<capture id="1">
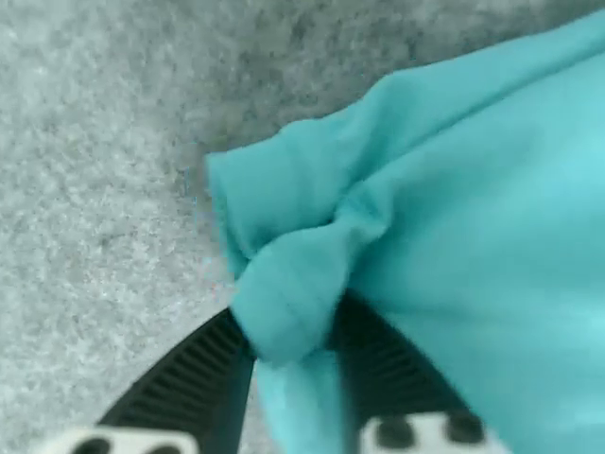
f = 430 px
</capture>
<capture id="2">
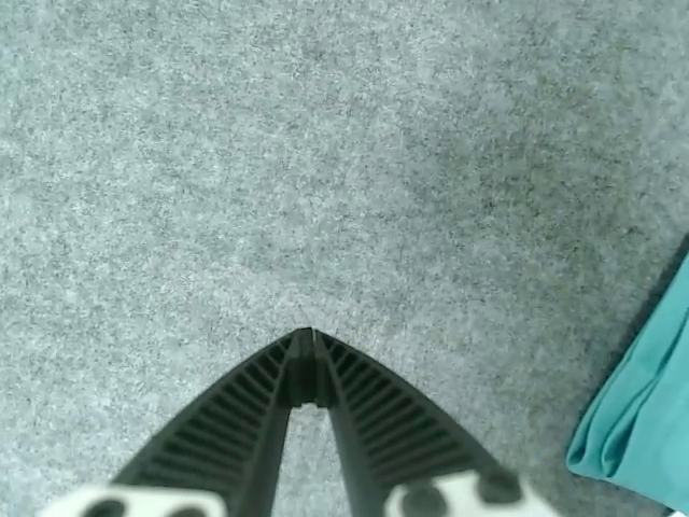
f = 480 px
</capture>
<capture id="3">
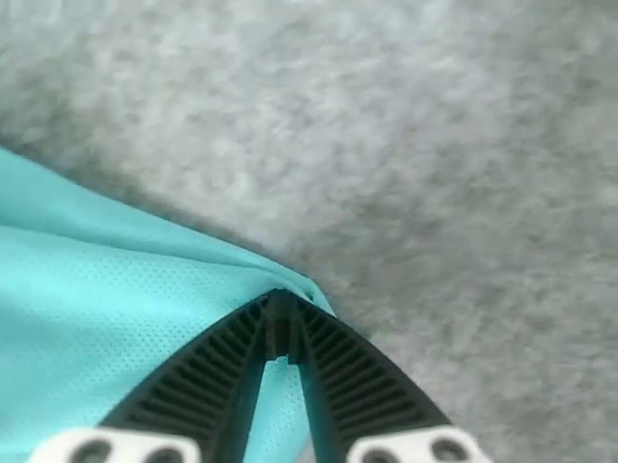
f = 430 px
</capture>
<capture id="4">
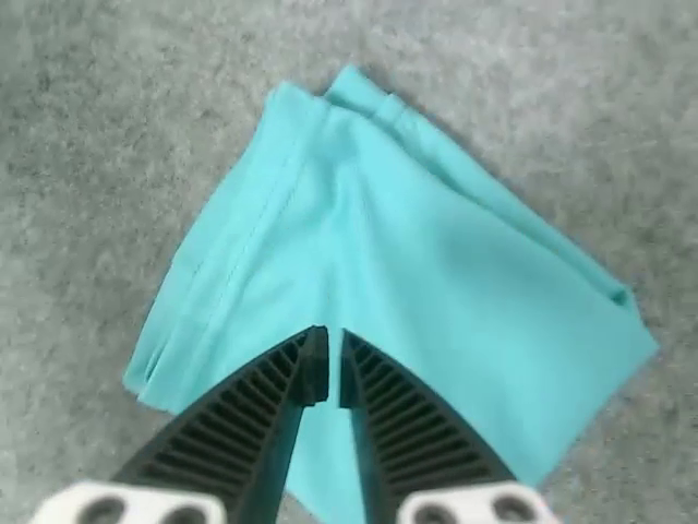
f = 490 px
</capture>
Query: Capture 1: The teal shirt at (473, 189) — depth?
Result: 10.8 centimetres
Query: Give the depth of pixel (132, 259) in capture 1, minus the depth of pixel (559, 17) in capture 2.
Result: -10.6 centimetres
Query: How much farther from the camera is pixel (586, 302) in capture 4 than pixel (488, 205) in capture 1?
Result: 9.0 centimetres
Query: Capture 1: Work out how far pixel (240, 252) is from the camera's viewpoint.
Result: 11.9 centimetres
